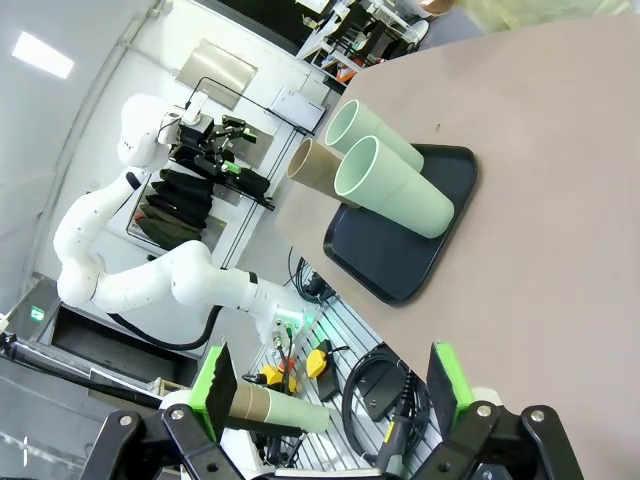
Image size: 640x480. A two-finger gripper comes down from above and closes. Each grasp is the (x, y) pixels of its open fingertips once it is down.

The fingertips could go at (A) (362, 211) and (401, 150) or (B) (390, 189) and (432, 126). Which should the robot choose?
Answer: A

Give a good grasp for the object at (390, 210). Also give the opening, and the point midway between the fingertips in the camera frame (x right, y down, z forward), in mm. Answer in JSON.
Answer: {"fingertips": [[364, 210], [398, 148]], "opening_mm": 90, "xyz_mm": [71, -88, 443]}

